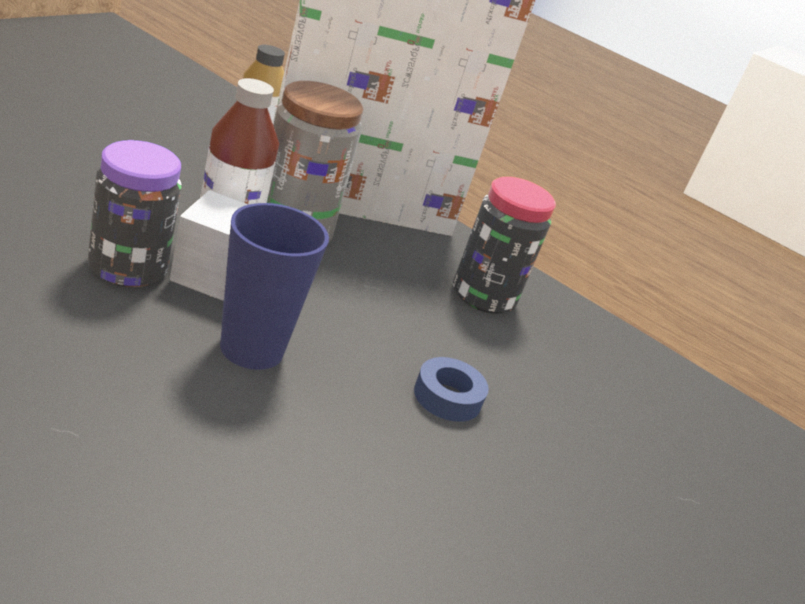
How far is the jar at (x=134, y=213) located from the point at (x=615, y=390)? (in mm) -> 446
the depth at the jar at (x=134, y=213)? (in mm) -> 693
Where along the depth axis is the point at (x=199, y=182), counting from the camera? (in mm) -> 917
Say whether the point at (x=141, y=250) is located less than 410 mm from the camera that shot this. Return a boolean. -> False
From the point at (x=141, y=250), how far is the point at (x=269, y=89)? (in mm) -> 173
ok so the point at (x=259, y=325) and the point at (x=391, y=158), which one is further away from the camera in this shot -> point at (x=391, y=158)
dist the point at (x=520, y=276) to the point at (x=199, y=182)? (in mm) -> 343
